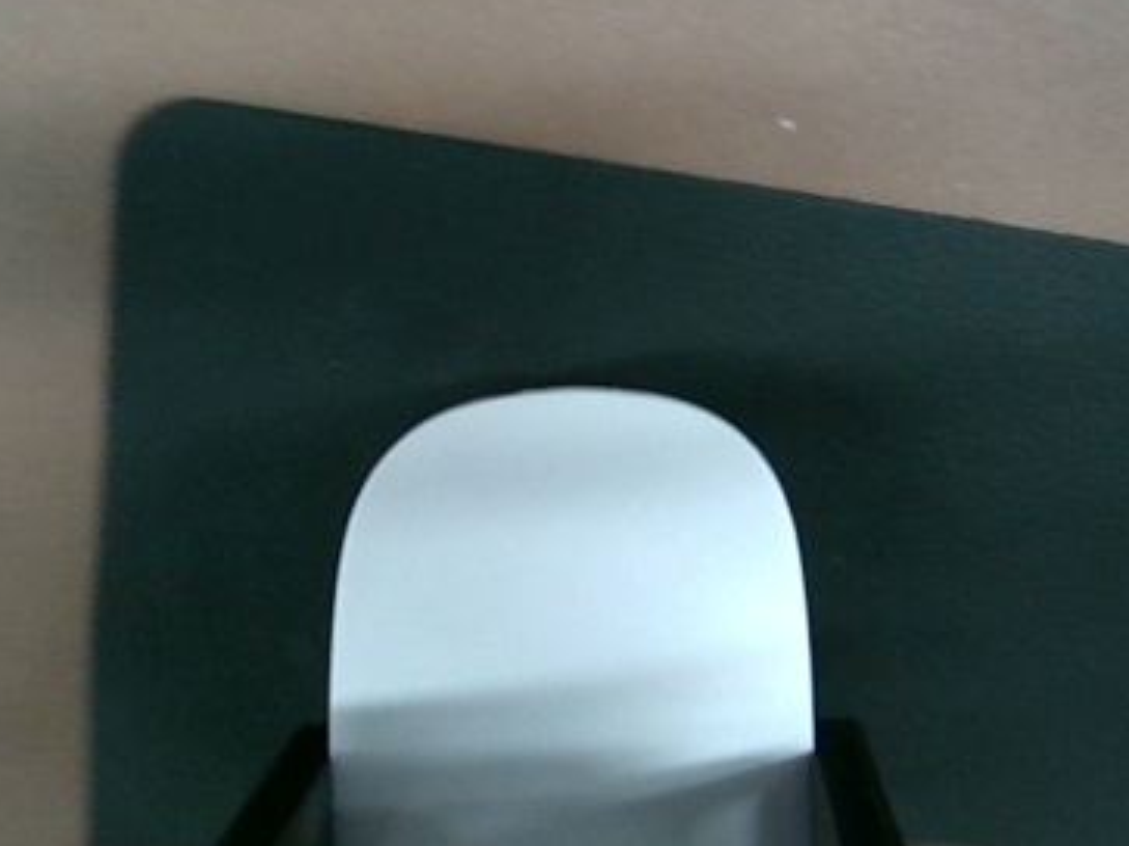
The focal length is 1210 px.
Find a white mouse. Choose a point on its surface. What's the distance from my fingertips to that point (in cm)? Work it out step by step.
Where the fingertips would meet: at (581, 777), depth ≈ 16.4 cm
White mouse: at (573, 589), depth ≈ 14.2 cm
Forward = object depth - fingertip depth = 14.2 - 16.4 = -2.2 cm
Right of the fingertips ≈ 0.1 cm
Down from the fingertips ≈ -3.1 cm
Distance = √(forward² + right² + down²) = √((-2.2)² + 0.1² + (-3.1)²) = 3.8 cm
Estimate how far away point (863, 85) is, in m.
0.16
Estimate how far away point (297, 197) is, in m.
0.17
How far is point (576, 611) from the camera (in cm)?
14.2
